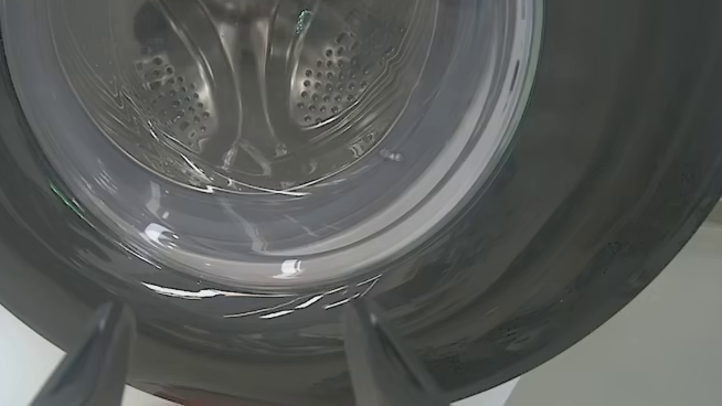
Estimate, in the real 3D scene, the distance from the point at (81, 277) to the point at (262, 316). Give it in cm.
approximately 14.2 cm

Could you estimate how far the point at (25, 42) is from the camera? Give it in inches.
approximately 13.0 in

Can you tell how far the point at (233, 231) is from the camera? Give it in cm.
approximately 42.9 cm

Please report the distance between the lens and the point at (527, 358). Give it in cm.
approximately 38.7 cm

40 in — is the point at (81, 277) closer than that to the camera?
yes

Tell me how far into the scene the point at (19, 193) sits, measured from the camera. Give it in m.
approximately 0.339 m

